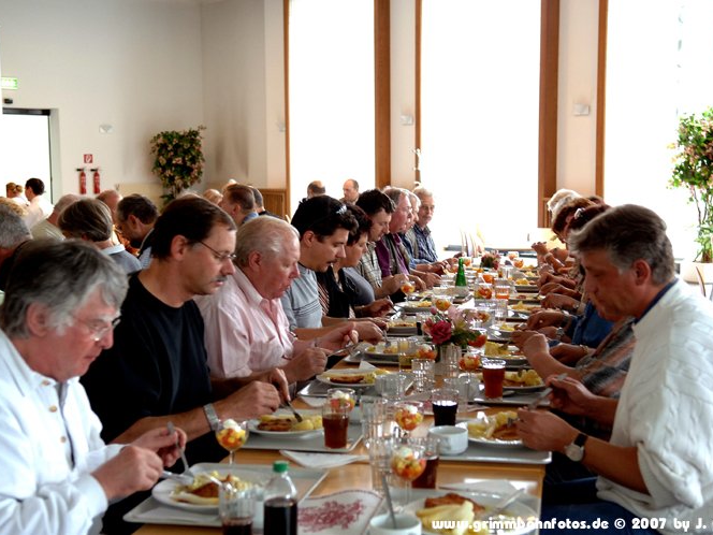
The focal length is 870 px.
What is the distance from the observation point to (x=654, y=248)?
2386mm

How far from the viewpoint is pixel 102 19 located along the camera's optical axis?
1356cm

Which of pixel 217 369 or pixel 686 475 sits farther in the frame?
pixel 217 369

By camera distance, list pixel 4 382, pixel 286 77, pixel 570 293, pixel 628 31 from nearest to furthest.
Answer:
pixel 4 382
pixel 570 293
pixel 628 31
pixel 286 77

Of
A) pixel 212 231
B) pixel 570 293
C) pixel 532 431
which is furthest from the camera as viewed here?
pixel 570 293

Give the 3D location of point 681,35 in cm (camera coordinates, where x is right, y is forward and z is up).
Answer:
(445, 1184, 317)

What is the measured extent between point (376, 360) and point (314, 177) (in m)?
10.9

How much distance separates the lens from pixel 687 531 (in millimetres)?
2242

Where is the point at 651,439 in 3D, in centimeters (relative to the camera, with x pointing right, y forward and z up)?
(71, 208, -41)

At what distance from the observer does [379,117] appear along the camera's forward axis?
13.5 metres

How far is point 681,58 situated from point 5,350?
11707 mm

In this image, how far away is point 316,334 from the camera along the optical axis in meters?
4.12

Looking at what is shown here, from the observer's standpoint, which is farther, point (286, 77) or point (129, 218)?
point (286, 77)

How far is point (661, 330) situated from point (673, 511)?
1.52 ft

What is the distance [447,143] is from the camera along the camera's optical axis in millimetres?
13133

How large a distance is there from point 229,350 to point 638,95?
10.2m

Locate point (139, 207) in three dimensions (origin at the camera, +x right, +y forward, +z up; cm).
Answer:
(-171, 690, 47)

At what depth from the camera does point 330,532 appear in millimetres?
1829

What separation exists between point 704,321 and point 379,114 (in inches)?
453

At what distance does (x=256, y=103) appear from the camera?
14643mm

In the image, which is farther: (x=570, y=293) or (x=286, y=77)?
(x=286, y=77)

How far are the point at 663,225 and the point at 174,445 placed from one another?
1.44 metres

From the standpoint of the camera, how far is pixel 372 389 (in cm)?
307
